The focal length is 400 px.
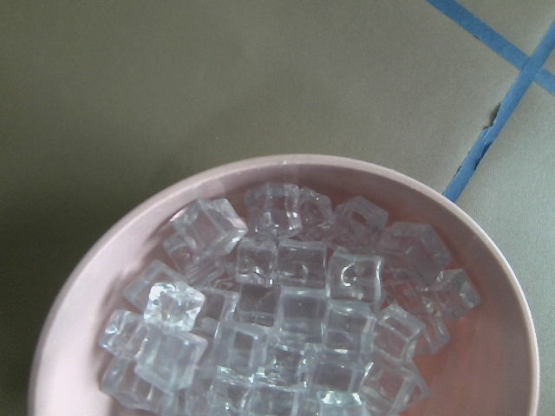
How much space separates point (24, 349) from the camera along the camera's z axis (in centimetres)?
24.1

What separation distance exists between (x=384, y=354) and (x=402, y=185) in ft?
0.301

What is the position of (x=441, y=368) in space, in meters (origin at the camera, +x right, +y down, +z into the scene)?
(0.087, 0.087, 0.213)

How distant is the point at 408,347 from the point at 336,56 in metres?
0.167

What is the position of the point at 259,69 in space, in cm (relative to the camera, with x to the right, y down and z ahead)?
(-1.1, -8.1, 23.7)

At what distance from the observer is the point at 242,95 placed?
0.237 metres

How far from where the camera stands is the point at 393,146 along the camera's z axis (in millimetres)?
250

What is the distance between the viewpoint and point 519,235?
0.267 metres

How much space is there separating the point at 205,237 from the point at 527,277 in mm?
222

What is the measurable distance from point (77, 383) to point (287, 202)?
4.85 inches

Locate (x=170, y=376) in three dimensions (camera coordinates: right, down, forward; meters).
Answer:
(-0.050, 0.078, 0.185)

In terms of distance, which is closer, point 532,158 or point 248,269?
point 248,269

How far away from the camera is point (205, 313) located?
19.0 cm

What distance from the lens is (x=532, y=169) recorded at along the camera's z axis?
0.262 meters

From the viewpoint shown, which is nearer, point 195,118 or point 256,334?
point 256,334

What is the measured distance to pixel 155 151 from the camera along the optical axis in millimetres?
236

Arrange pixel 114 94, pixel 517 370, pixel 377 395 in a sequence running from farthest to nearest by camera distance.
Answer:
pixel 114 94 → pixel 377 395 → pixel 517 370

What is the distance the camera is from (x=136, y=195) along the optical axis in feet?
0.782

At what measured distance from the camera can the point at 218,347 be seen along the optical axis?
192mm

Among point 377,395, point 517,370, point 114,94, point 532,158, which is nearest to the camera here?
point 517,370

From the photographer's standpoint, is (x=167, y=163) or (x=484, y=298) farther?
(x=167, y=163)

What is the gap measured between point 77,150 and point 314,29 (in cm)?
15.5

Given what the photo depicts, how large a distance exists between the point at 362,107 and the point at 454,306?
0.125 m
